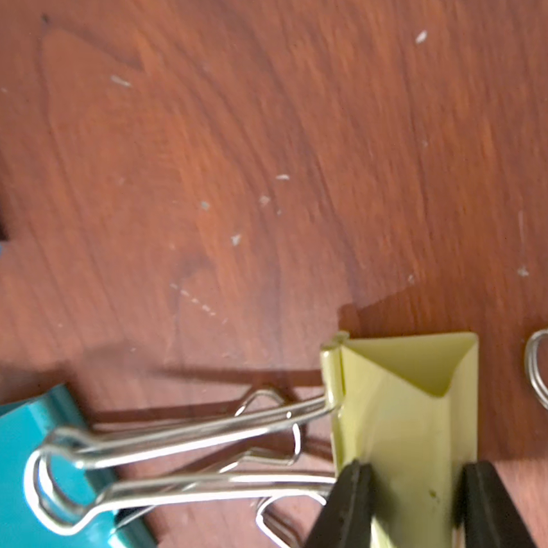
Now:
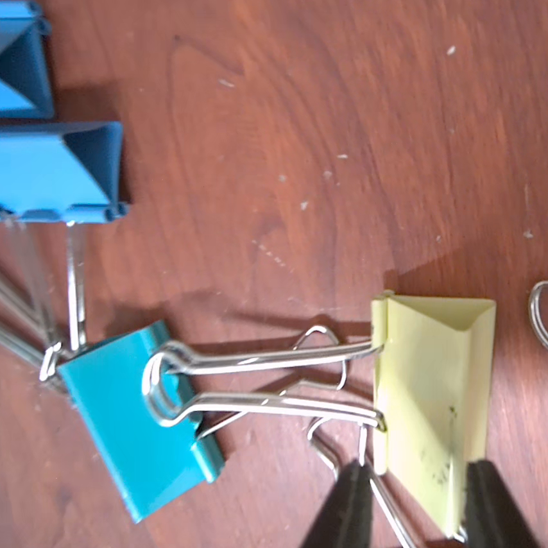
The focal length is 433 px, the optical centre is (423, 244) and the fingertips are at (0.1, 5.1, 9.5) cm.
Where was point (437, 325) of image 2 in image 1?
[409, 388]
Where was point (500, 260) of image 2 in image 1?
[488, 304]
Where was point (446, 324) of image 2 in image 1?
[420, 388]
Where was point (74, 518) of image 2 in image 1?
out of view
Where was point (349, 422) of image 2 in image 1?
[307, 496]
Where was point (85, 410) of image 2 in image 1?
out of view
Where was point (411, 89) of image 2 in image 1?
[369, 89]
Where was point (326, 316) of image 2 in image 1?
[272, 374]
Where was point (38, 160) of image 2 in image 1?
out of view
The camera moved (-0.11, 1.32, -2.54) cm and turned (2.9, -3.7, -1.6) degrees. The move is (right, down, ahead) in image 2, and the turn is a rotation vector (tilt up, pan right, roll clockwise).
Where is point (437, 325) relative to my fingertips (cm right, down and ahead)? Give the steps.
Match in image 1: (409, 388)
Lens distortion: small
Without the rotation = (409, 388) rotated by (-2.9, 3.7, 1.6) degrees = (433, 413)
Shift in y = 413 − 325 = 88 px
Pixels from centre = 413 − 244 = 169 px
Depth = (focal length × move down − pixels from centre × move ahead) / shift = (433 × 1.32 − 169 × (-2.54)) / 88 = (571.56 − (-429.26)) / 88 = 1000.82 / 88 = 11.4 cm
Right of the camera = (x − centre x) × depth / focal length = (437 − 423) × 11.4 / 433 = 0.4 cm
Down from the camera = (y − centre y) × depth / focal length = (325 − 244) × 11.4 / 433 = 2.1 cm
Offset = (right, down, depth) − fingertips = (0.4, 2.1, 11.4) − (0.1, 5.1, 9.5) = (0.3, -3.0, 1.9) cm
Would closing now pinch that exact spot? no
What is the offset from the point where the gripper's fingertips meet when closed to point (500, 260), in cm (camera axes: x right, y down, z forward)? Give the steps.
Match in image 1: (488, 304)
Lens distortion: small
Without the rotation = (488, 304) rotated by (-2.9, 3.7, 1.6) degrees = (516, 330)
Shift in y = 330 − 260 = 70 px
Pixels from centre = 330 − 244 = 86 px
Depth = (focal length × move down − pixels from centre × move ahead) / shift = (433 × 1.32 − 86 × (-2.54)) / 70 = (571.56 − (-218.44)) / 70 = 790 / 70 = 11.3 cm
Right of the camera = (x − centre x) × depth / focal length = (500 − 423) × 11.3 / 433 = 2.0 cm
Down from the camera = (y − centre y) × depth / focal length = (260 − 244) × 11.3 / 433 = 0.4 cm
Offset = (right, down, depth) − fingertips = (2.0, 0.4, 11.3) − (0.1, 5.1, 9.5) = (1.9, -4.7, 1.8) cm
Would closing now pinch that exact spot? no
